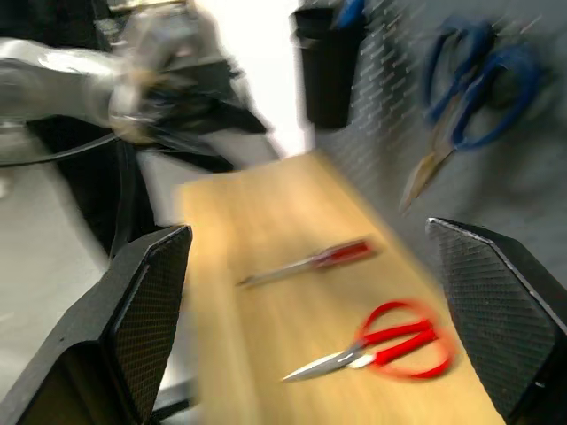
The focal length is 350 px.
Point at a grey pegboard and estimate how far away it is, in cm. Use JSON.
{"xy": [507, 186], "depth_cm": 25.9}
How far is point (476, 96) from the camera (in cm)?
24.3
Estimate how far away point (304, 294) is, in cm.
40.9
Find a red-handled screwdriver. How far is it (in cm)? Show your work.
Pixel: (359, 250)
Opposite edges: (238, 283), (373, 246)
Apparent span = sqrt((373 - 238)**2 + (283 - 246)**2) = 140 px
Physical span ~ 18.1 cm
Depth = focal length * physical span / apparent span = 350 * 18.1 / 140 = 45.3 cm
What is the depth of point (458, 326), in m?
0.089
